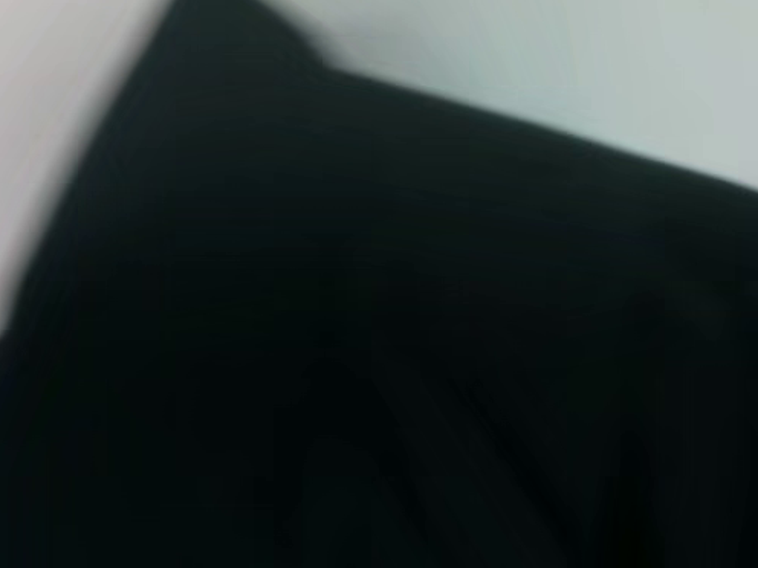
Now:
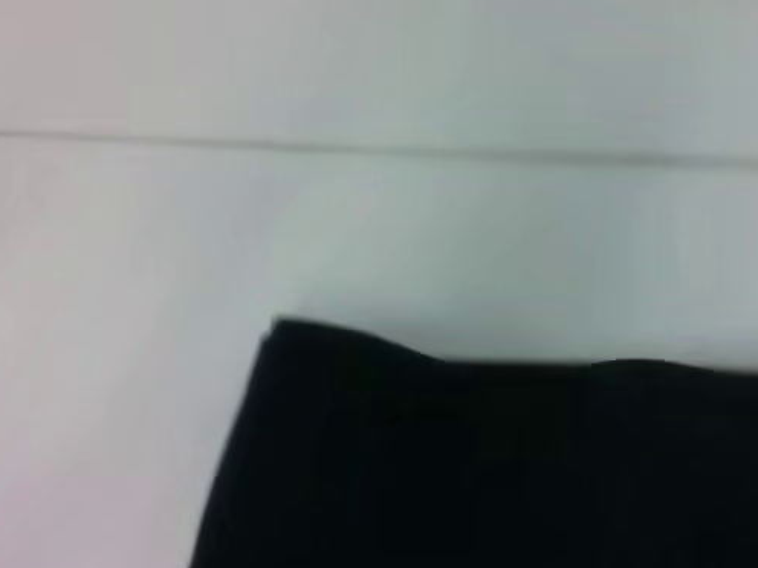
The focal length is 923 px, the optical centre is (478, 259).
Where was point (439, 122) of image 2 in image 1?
out of view
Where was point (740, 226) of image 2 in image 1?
[746, 29]
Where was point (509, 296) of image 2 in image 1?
[476, 36]
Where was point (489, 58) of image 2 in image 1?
out of view
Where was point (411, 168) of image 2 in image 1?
out of view
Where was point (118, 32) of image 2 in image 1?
out of view
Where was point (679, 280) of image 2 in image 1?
[669, 69]
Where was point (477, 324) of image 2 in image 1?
[433, 57]
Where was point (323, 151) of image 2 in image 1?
out of view
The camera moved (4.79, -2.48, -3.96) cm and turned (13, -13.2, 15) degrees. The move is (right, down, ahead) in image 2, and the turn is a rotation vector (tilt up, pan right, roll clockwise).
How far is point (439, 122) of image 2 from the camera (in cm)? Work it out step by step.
Match in image 1: out of view, so can't triangulate
Depth by eye ≈ 40.9 cm
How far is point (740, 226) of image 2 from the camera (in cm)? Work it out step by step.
Match in image 1: (746, 29)
Lens distortion: small
Without the rotation = (746, 29) rotated by (-13, 13.2, -15) degrees = (932, 138)
Shift in x = 932 - 740 = 192 px
Pixels from centre = 932 - 478 = 454 px
Depth = (focal length * move right - pixels from centre * move ahead) / shift = (923 * 4.79 - 454 * (-3.96)) / 192 = (4421.17 - (-1797.84)) / 192 = 6219.01 / 192 = 32.4 cm
